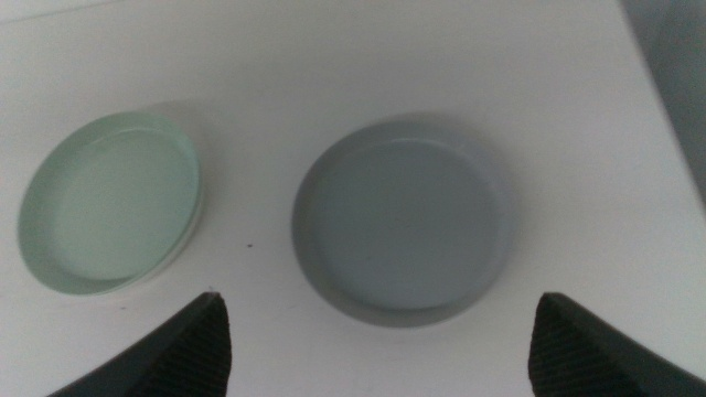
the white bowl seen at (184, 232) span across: 179 mm.
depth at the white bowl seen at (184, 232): 447 mm.
